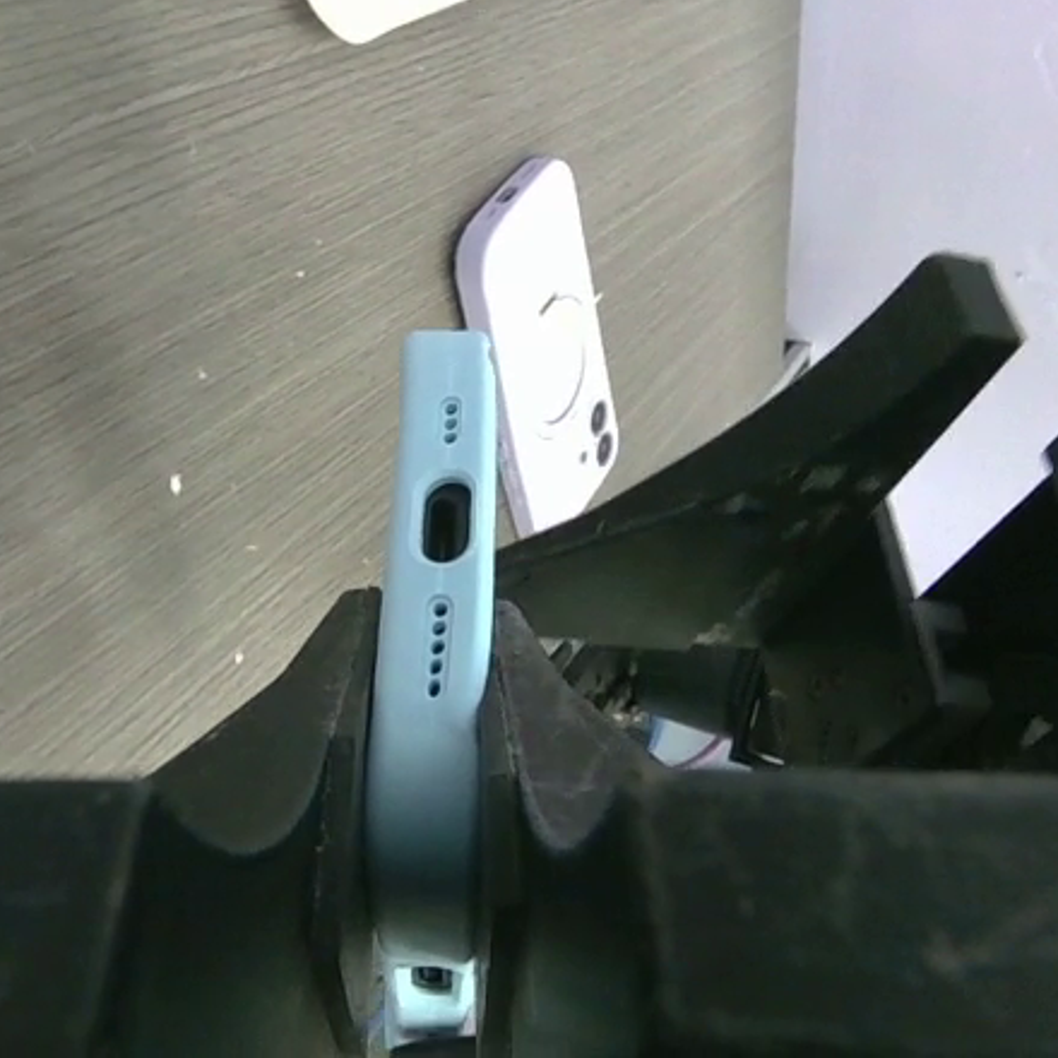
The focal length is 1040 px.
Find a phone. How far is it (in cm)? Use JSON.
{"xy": [518, 265], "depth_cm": 36.9}
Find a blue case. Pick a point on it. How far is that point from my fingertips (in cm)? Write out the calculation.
Where the fingertips would meet: pixel (415, 612), depth ≈ 14.9 cm
Blue case: pixel (419, 734), depth ≈ 10.4 cm
Forward = object depth - fingertip depth = 10.4 - 14.9 = -4.5 cm
Right of the fingertips ≈ 0.1 cm
Down from the fingertips ≈ 0.7 cm
Distance = √(forward² + right² + down²) = √((-4.5)² + 0.1² + 0.7²) = 4.6 cm
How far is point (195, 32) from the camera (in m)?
0.246
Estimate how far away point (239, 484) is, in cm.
29.2
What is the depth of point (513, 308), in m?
0.373
